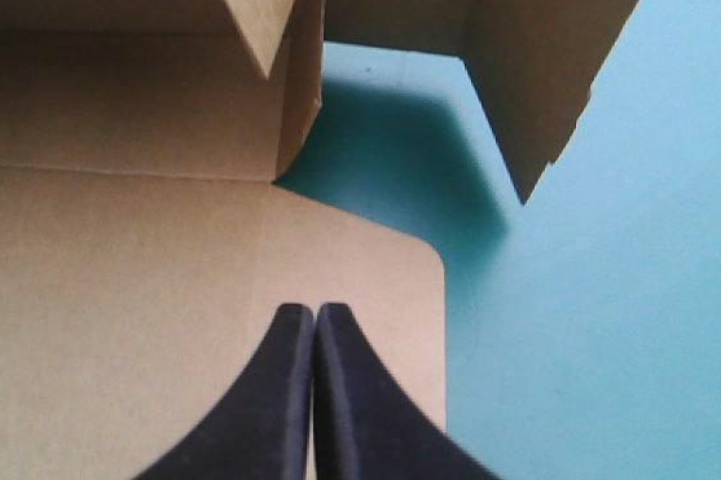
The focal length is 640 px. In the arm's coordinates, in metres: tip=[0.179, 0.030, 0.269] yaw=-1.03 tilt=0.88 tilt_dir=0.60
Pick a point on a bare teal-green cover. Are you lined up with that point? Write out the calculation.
Bare teal-green cover: at (618, 329)
Spot straight below the gripper: (330, 462)
Error right in the image ≈ 0.139 m
Error up in the image ≈ 0.062 m
Image right, in the arm's axes = (cos(yaw), sin(yaw)) = (cos(-1.03), sin(-1.03)) = (0.515, -0.857)
Image up, in the arm's axes = (-sin(yaw), cos(yaw)) = (0.857, 0.515)
Move = error right × image right + error up × image up = 0.139 × (0.515, -0.857) + 0.062 × (0.857, 0.515) = (0.125, -0.087) m
Target = tip + move = (0.179, 0.030) + (0.125, -0.087) = (0.304, -0.057) m
Distance to move = √(0.125² + (-0.087)²) = 0.152 m
Lined up (within 0.02 m)? 0.152 ≥ 0.02, so no
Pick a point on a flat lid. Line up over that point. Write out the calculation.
Flat lid: at (88, 329)
Spot straight below the gripper: (330, 462)
Error right in the image ≈ -0.119 m
Error up in the image ≈ 0.059 m
Image right, in the arm's axes = (cos(yaw), sin(yaw)) = (cos(-1.03), sin(-1.03)) = (0.515, -0.857)
Image up, in the arm's axes = (-sin(yaw), cos(yaw)) = (0.857, 0.515)
Move = error right × image right + error up × image up = -0.119 × (0.515, -0.857) + 0.059 × (0.857, 0.515) = (-0.011, 0.132) m
Target = tip + move = (0.179, 0.030) + (-0.011, 0.132) = (0.168, 0.162) m
Distance to move = √((-0.011)² + 0.132²) = 0.132 m
Lined up to begin with (within 0.02 m)? 0.132 ≥ 0.02, so no
